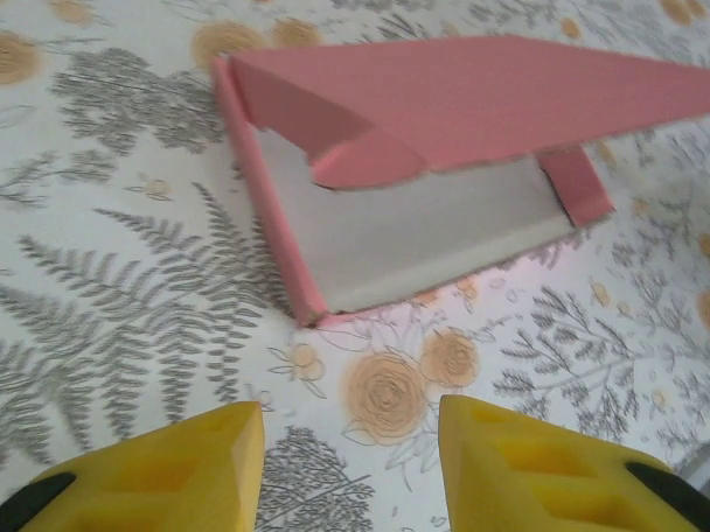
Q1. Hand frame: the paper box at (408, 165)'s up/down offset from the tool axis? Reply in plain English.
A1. Estimate: 4.4 cm up.

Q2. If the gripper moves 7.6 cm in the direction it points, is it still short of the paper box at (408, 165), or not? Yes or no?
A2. no

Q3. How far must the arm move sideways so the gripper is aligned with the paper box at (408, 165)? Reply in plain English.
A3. 1.4 cm to the right, approximately.

